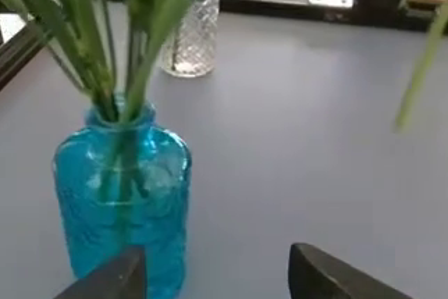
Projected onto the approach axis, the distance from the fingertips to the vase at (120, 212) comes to 8 cm.
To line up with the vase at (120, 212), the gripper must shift left.
